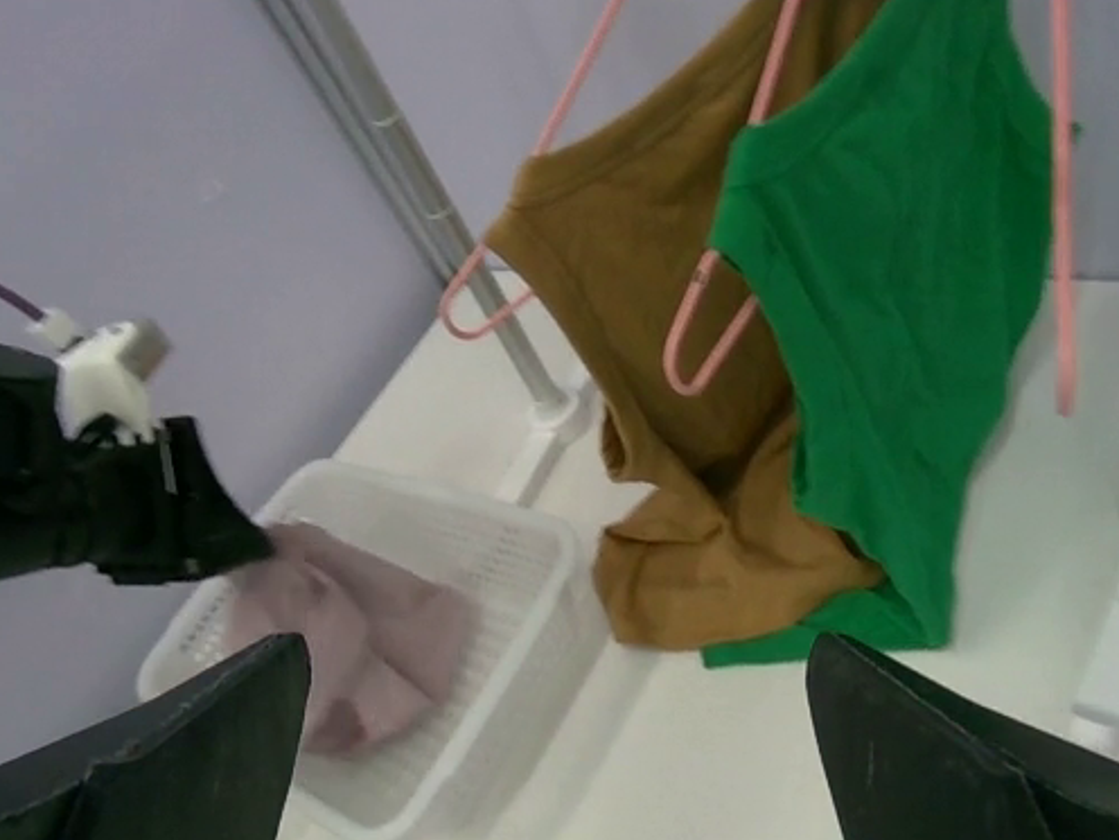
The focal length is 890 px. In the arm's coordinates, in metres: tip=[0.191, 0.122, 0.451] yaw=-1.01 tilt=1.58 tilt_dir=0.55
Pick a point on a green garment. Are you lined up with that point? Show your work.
Green garment: at (880, 222)
Where the gripper would land if it went straight down: below the picture
Offset right in the picture ≈ 0.106 m
Offset up in the picture ≈ 0.335 m
Picture right, in the arm's axes = (cos(yaw), sin(yaw)) = (cos(-1.01), sin(-1.01)) = (0.532, -0.847)
Picture up, in the arm's axes = (-sin(yaw), cos(yaw)) = (0.847, 0.532)
Move = offset right · picture right + offset up · picture up = 0.106 · (0.532, -0.847) + 0.335 · (0.847, 0.532) = (0.340, 0.088) m
Goal = tip + move = (0.191, 0.122) + (0.340, 0.088) = (0.531, 0.210) m
Distance to move = √(0.340² + 0.088²) = 0.351 m
Lined up (within 0.02 m)? 0.351 ≥ 0.02, so no
